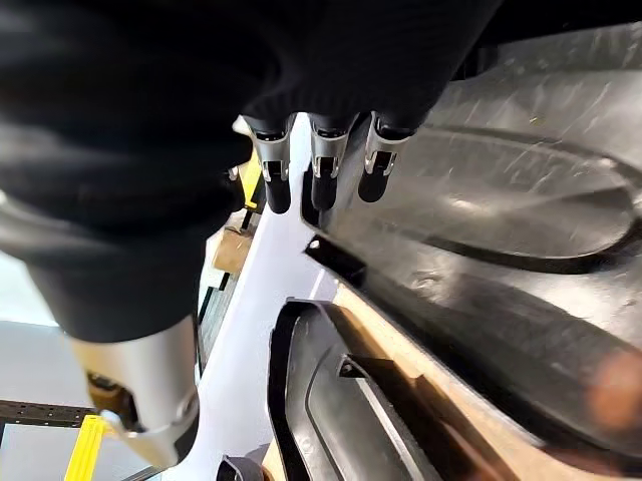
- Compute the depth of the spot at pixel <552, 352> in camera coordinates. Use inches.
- Approximately 5.5 in
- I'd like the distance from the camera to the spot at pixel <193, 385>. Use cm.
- Approximately 8.6 cm
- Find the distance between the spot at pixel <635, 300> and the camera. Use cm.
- Approximately 11.9 cm
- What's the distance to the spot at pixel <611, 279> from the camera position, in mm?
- Approximately 126 mm
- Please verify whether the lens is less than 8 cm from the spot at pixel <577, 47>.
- No
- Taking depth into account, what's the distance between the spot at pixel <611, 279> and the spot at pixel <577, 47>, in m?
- Approximately 0.104 m
